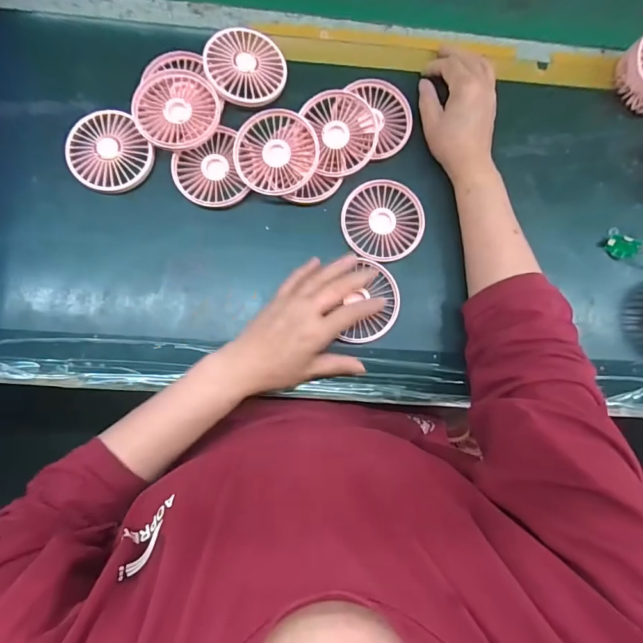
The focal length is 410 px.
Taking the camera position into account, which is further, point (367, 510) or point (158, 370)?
point (158, 370)

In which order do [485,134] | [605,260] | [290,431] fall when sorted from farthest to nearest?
[605,260]
[485,134]
[290,431]

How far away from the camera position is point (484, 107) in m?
0.415

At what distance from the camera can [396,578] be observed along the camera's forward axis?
0.204m

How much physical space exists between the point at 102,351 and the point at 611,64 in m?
0.670

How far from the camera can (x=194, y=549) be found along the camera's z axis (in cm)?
22.6

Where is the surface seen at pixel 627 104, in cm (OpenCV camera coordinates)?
(36.6, -26.0, 48.7)

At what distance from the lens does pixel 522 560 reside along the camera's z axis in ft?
0.701

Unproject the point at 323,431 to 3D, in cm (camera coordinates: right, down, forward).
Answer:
(0.2, 9.8, 36.2)

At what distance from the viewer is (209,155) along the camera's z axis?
1.456ft

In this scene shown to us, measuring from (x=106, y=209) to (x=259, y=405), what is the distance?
26.3 cm

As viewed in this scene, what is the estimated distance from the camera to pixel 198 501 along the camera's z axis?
0.862 feet

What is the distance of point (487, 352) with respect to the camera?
14.93 inches

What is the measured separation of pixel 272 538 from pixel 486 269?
0.315m

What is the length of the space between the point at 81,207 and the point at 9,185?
3.10 inches

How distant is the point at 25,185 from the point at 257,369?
32.1 centimetres

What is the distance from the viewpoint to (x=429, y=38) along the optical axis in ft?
1.571

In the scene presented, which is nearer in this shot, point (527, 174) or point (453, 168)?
point (453, 168)

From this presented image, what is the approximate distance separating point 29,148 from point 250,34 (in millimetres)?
270

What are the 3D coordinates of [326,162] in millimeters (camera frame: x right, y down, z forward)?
(6, -172, 441)

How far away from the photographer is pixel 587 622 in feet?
0.594

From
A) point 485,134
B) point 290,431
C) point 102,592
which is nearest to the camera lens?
point 102,592

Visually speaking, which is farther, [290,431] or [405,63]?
[405,63]
